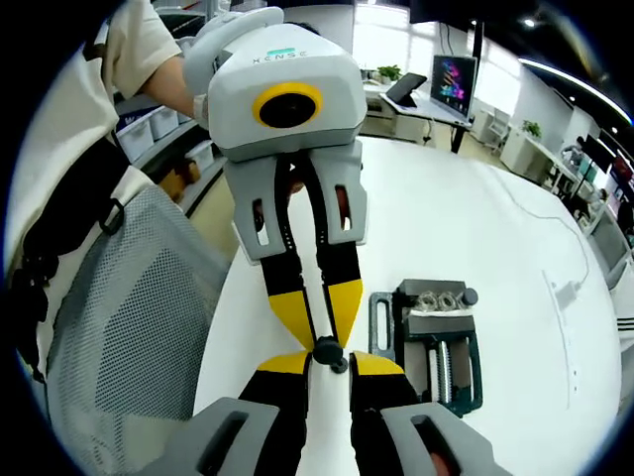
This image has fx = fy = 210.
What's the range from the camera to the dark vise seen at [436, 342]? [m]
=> About 0.169 meters.
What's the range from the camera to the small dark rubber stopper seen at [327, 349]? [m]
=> About 0.117 meters.
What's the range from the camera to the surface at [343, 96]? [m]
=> About 0.071 meters.
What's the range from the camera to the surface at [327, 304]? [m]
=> About 0.122 meters.
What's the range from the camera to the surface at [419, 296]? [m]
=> About 0.187 meters.
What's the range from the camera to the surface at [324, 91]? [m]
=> About 0.066 meters.
